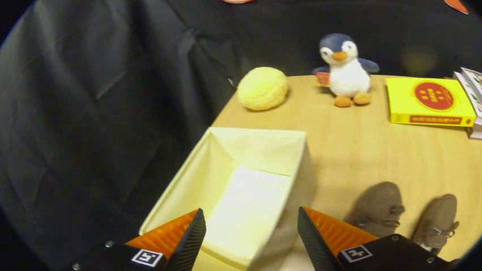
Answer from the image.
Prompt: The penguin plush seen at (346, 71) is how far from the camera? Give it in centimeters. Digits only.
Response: 41.7

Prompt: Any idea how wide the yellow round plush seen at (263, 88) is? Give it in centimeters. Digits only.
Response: 16.0

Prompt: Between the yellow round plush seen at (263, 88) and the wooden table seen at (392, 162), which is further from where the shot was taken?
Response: yellow round plush

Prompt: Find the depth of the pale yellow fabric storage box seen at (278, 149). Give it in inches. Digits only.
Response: 11.9

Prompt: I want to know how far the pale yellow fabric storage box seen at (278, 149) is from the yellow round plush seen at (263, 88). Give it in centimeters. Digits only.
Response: 28.8

